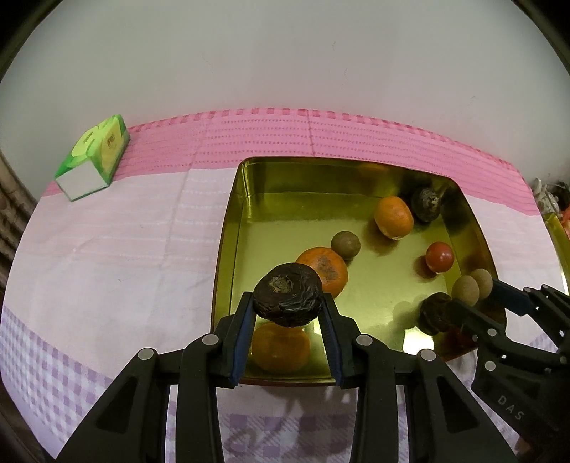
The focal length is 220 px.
Operator: Can the hand, opened 2 centimetres, get around the dark wrinkled fruit @ 288,296?
Robot: no
Operator: Find which of the gold tray @ 288,206 and the orange @ 329,266 lies farther from the camera. Reply in plain English.
Robot: the gold tray
Operator: Camera distance of the red fruit @ 440,258? [cm] Reply in plain English.
Robot: Estimated at 16.6 centimetres.
